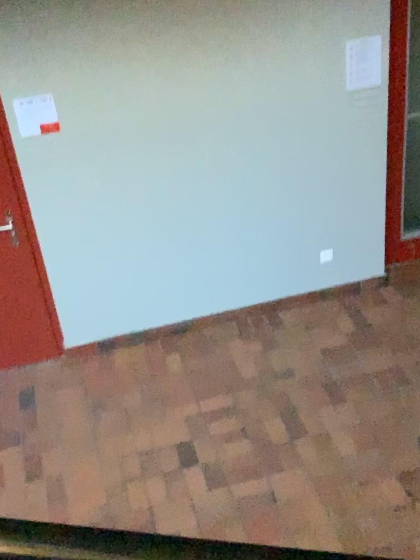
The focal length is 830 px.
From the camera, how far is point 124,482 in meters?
4.32

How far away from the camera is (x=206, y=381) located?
498 centimetres

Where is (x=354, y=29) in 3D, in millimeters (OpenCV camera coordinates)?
(810, -1402, 4679)

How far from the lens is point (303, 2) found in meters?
4.54

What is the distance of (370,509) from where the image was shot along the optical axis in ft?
13.0

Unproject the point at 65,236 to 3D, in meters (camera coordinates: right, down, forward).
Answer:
(-0.85, -0.25, 4.91)

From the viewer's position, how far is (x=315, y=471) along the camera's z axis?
4.25 meters

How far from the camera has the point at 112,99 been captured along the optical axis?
4564 mm

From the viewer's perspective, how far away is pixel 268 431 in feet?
14.9

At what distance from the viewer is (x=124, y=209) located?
16.1 feet

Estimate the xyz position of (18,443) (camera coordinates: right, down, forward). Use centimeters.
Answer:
(-108, 92, 468)

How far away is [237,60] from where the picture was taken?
462 centimetres

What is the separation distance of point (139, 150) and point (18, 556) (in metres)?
4.15
